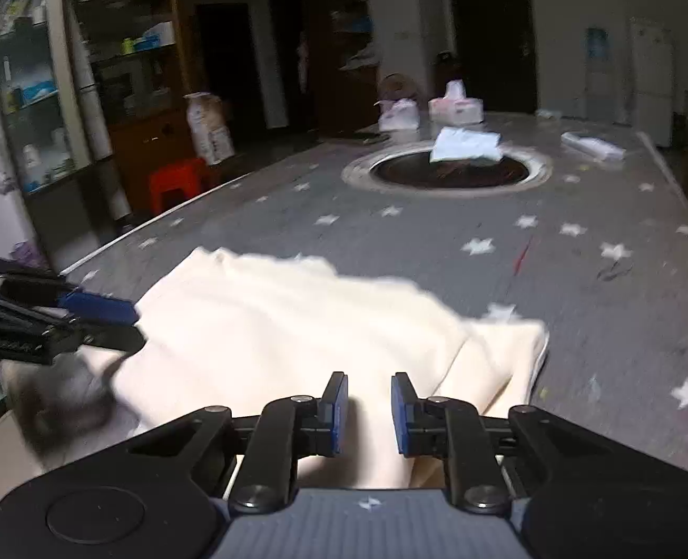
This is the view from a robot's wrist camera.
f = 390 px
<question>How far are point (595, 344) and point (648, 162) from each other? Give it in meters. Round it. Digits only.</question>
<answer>0.55</answer>
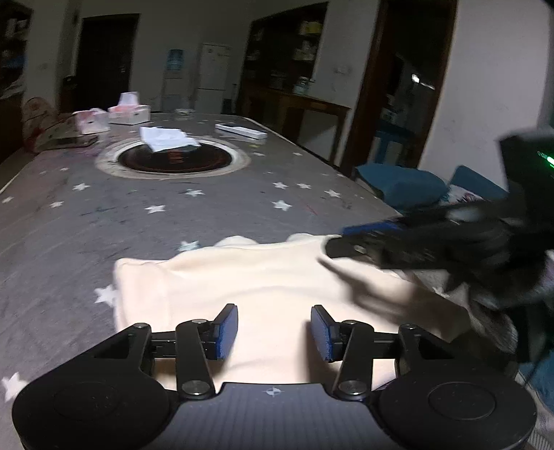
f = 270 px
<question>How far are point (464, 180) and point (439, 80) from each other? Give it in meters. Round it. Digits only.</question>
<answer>0.83</answer>
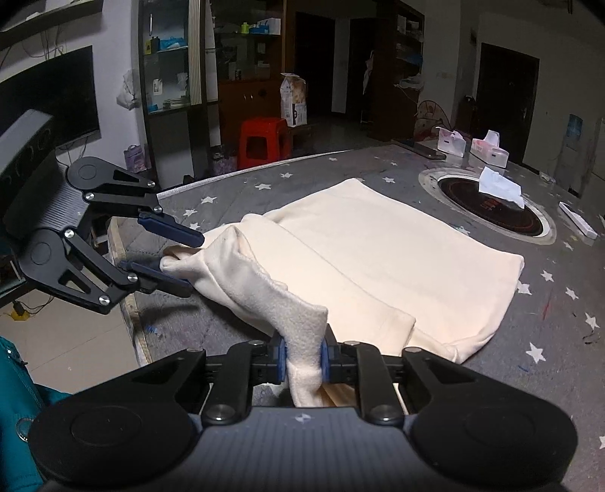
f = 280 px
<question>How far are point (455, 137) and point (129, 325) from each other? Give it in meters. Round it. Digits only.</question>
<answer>0.88</answer>
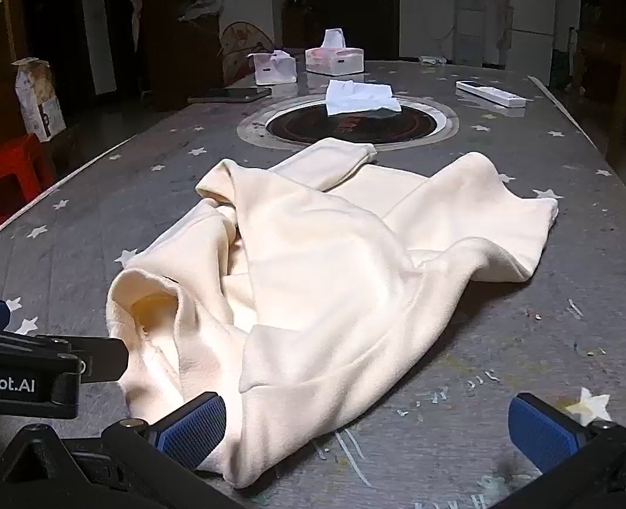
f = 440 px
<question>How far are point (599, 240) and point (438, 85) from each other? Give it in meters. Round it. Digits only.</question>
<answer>0.61</answer>
